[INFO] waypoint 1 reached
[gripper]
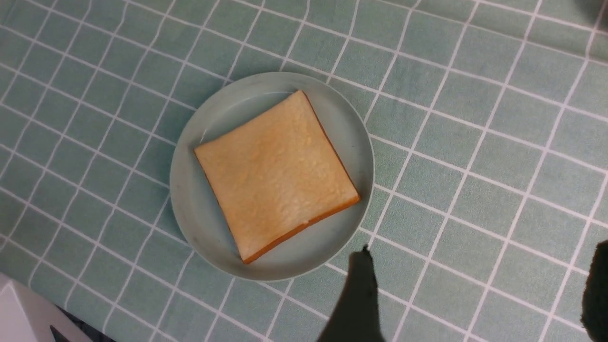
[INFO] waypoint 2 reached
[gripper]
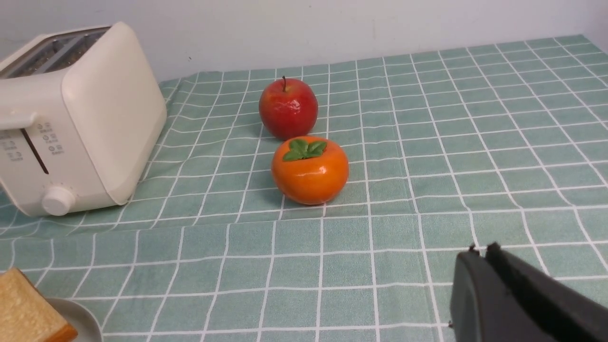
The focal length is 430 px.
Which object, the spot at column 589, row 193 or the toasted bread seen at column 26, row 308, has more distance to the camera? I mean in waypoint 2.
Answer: spot at column 589, row 193
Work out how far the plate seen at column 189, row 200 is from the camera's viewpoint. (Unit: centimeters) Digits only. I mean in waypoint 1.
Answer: 42
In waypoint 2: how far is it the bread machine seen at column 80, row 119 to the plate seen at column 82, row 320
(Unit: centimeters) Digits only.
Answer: 20
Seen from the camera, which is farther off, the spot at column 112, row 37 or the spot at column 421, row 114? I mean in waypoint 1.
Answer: spot at column 112, row 37
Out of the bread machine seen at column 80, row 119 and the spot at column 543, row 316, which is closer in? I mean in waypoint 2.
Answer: spot at column 543, row 316
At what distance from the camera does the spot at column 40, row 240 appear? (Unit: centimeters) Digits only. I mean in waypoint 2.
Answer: 49
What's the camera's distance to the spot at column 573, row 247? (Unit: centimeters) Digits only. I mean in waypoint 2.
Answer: 38
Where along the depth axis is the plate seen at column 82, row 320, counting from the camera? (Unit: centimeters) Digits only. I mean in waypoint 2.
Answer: 38
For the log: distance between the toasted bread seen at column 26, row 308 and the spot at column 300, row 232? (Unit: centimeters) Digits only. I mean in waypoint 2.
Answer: 24
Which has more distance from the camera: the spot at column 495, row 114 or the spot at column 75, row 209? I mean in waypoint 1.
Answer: spot at column 75, row 209
